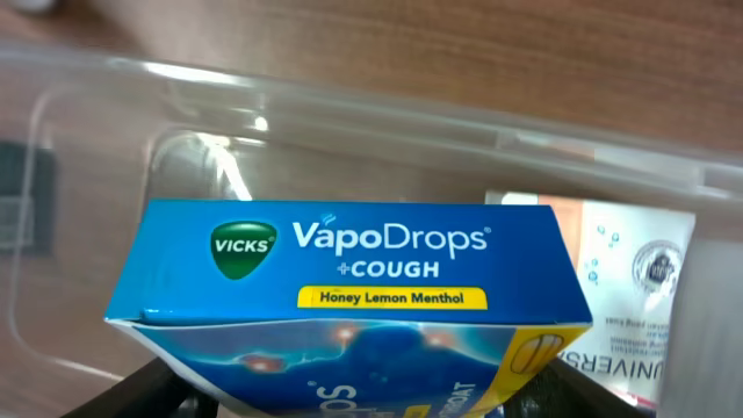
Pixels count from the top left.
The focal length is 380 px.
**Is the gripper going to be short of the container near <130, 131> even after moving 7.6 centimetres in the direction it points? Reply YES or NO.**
YES

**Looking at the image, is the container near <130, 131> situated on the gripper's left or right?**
left

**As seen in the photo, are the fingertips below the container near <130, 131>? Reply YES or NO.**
YES

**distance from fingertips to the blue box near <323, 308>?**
47 millimetres

